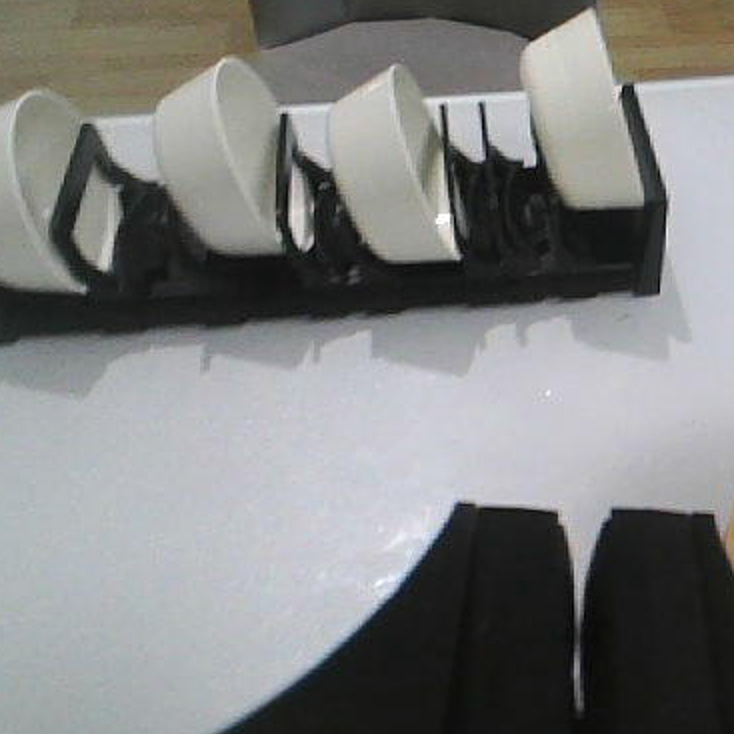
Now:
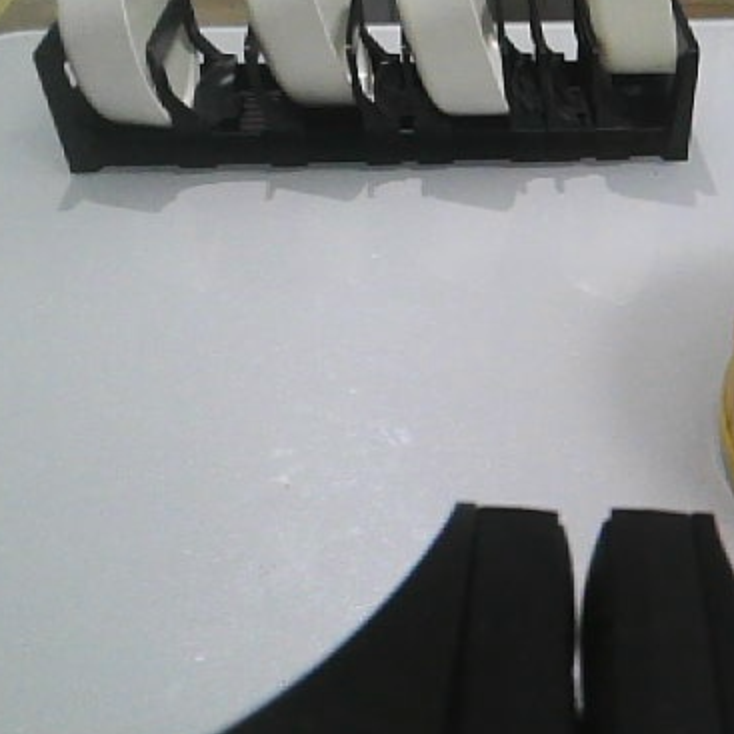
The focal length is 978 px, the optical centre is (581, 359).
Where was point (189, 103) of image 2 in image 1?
[105, 263]
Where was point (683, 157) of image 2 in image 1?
[655, 290]
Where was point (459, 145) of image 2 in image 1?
[409, 293]
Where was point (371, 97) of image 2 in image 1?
[307, 242]
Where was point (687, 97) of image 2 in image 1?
[656, 239]
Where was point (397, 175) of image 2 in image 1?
[344, 328]
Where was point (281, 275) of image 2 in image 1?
[216, 484]
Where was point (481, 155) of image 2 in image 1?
[433, 299]
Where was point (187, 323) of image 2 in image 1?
[114, 562]
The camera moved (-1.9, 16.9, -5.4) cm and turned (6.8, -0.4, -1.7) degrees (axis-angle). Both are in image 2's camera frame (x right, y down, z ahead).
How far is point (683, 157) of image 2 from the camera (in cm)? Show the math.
In image 1: (655, 290)
Lens distortion: small
Without the rotation = (655, 290) rotated by (-6.8, 0.4, 1.7) degrees = (662, 409)
Disparity in y = 409 - 157 = 252 px
Pixels from centre = 409 - 359 = 50 px
Depth = (focal length × move down - pixels from centre × move ahead) / disparity = (978 × 16.9 - 50 × (-5.4)) / 252 = (16528.2 - (-270)) / 252 = 16798.2 / 252 = 66.7 cm
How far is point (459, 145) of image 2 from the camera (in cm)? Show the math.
In image 1: (409, 293)
Lens distortion: small
Without the rotation = (409, 293) rotated by (-6.8, 0.4, 1.7) degrees = (417, 404)
Disparity in y = 404 - 145 = 259 px
Pixels from centre = 404 - 359 = 45 px
Depth = (focal length × move down - pixels from centre × move ahead) / disparity = (978 × 16.9 - 45 × (-5.4)) / 259 = (16528.2 - (-243)) / 259 = 16771.2 / 259 = 64.8 cm
